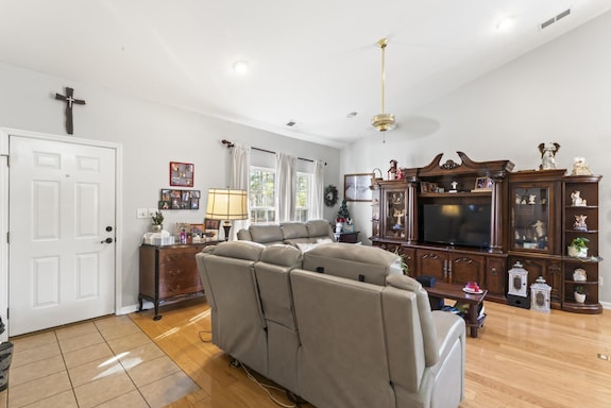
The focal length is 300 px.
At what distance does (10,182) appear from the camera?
2.85 m

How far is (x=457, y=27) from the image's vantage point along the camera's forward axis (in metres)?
3.56

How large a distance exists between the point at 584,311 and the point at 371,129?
4.25m

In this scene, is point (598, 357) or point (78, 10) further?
point (598, 357)

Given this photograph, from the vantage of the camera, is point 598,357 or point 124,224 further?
point 124,224

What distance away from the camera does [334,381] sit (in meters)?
1.75

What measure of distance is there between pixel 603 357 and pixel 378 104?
4.16 metres

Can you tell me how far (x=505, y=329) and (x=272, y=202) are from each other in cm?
381

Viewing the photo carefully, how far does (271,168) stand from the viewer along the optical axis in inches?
214

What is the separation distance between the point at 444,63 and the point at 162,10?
370 centimetres

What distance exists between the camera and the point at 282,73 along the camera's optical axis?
12.4 ft

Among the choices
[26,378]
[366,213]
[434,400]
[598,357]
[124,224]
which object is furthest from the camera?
[366,213]

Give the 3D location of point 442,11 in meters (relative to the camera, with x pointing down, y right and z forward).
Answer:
(-2.07, 1.47, 3.26)

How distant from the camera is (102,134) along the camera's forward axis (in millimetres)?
3403

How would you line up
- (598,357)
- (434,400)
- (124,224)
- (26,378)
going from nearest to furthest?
(434,400), (26,378), (598,357), (124,224)

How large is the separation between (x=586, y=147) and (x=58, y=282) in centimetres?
684

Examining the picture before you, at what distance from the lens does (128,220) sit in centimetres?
362

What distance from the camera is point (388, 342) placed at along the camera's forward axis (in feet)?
4.76

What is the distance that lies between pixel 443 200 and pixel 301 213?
8.73 feet

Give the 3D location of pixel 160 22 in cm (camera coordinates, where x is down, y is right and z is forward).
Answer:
(-163, -131, 265)

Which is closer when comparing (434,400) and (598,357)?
(434,400)

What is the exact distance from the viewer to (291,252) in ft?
6.41

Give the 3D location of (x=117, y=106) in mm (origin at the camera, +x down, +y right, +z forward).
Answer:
(-1165, -2260, 3504)
